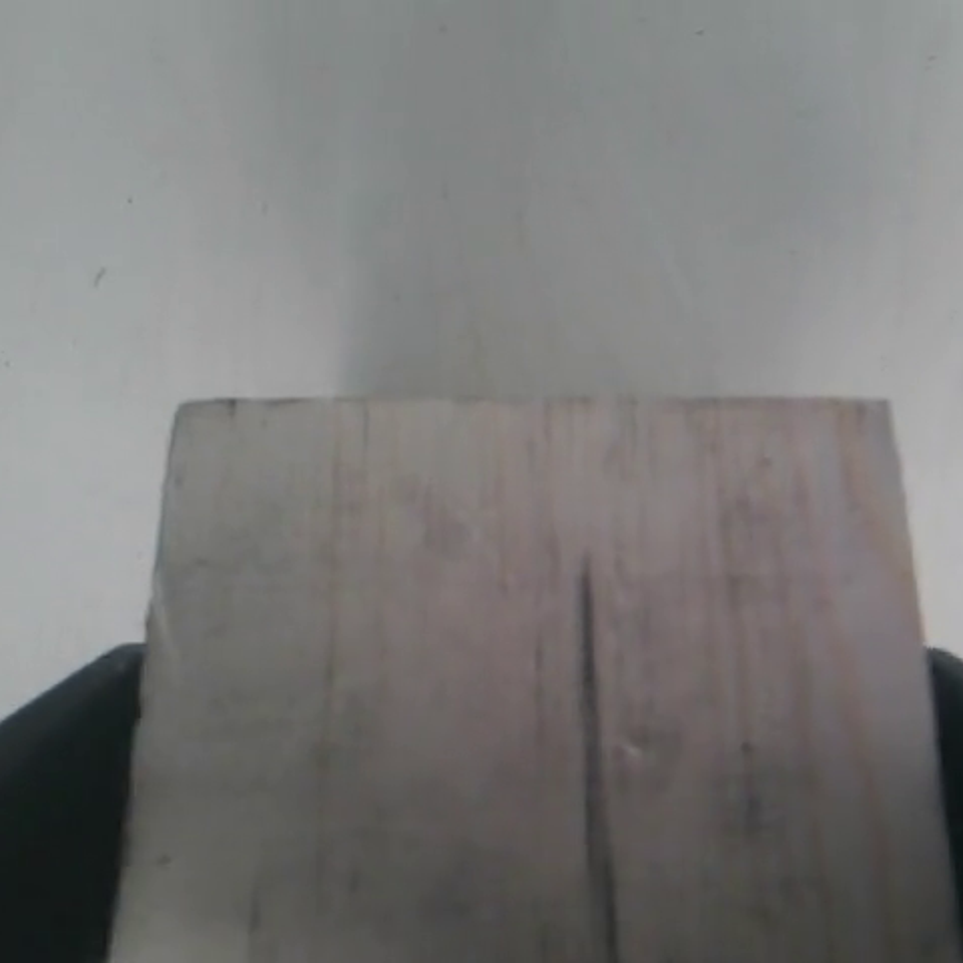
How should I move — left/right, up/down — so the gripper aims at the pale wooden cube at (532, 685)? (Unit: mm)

right: 1 and up: 15

